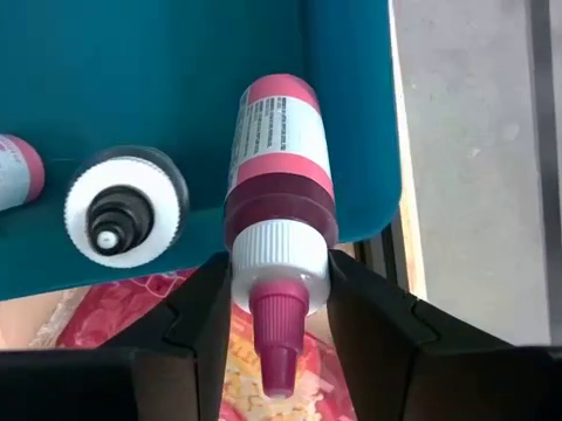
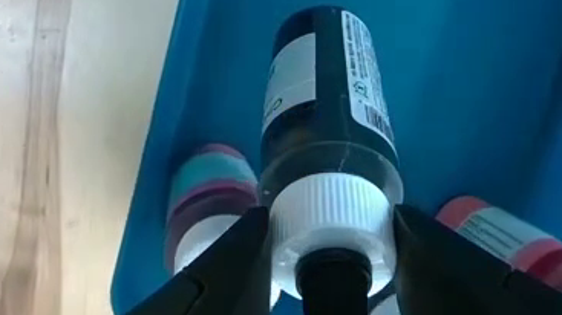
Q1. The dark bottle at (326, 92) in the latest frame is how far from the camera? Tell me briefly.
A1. Roughly 12.5cm from the viewpoint.

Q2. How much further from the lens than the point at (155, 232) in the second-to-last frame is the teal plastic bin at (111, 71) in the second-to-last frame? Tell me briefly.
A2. Estimated 7.1cm.

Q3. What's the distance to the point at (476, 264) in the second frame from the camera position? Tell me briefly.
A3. Looks like 7.7cm.

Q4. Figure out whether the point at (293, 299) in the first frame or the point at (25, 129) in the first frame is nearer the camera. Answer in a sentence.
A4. I'd say the point at (293, 299) in the first frame.

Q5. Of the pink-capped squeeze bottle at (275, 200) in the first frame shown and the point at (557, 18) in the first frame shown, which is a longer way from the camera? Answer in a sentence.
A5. The more distant is the point at (557, 18) in the first frame shown.

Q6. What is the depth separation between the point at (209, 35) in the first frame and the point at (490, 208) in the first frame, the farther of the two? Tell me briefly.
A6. About 114.7cm.

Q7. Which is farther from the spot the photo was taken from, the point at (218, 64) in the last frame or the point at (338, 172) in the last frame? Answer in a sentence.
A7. The point at (218, 64) in the last frame sits farther back.

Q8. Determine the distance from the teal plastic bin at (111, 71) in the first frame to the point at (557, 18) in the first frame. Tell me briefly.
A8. approx 160.1cm

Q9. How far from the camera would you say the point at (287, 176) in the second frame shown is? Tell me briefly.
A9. 10.9cm.

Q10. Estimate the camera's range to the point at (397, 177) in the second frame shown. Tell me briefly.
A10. Approximately 11.4cm.

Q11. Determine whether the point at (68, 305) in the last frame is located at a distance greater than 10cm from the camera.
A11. yes

